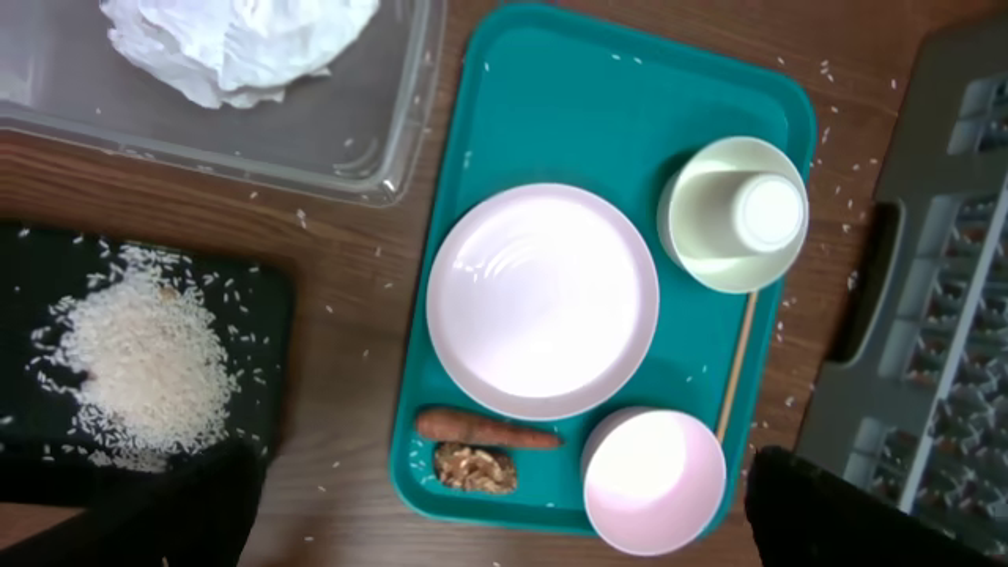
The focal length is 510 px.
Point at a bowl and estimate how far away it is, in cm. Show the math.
Location: (693, 237)
Endpoints: (684, 269), (791, 162)
Size in the image = √((791 - 684)² + (269 - 162)²) = 151 px
Physical size ≈ 11.9 cm
Distance = focal length · physical size / size in the image = 510 · 11.9 / 151 = 40.2 cm
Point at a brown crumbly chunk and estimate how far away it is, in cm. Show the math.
Location: (474, 466)
Endpoints: (435, 464), (515, 473)
Size in the image = √((515 - 435)² + (473 - 464)²) = 81 px
Physical size ≈ 6.4 cm
Distance = focal length · physical size / size in the image = 510 · 6.4 / 81 = 40.3 cm
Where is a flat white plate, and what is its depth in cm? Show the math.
Location: (544, 300)
Endpoints: (542, 183), (542, 421)
Size in the image = 421 - 183 = 238 px
Physical size ≈ 18.9 cm
Distance = focal length · physical size / size in the image = 510 · 18.9 / 238 = 40.5 cm
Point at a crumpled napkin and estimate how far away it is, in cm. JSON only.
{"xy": [238, 40], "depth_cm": 32.4}
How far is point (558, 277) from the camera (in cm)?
41.9
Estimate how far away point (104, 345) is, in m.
0.364
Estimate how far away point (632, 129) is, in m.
0.421
